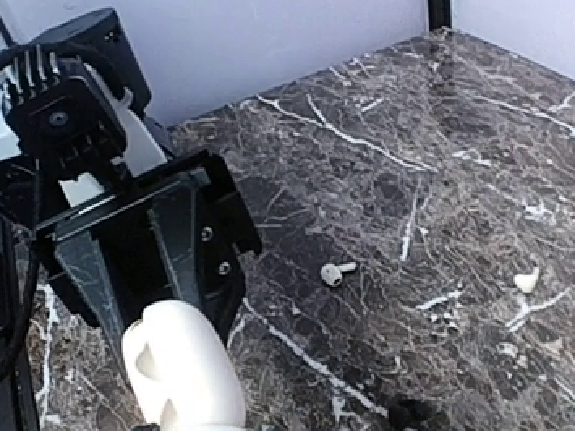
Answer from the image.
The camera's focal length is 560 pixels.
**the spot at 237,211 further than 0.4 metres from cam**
No.

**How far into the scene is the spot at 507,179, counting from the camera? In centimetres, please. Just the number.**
53

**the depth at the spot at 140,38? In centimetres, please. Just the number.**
68

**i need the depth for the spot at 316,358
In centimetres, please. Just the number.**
40

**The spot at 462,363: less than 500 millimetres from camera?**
Yes.

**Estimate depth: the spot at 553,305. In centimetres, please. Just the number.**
40

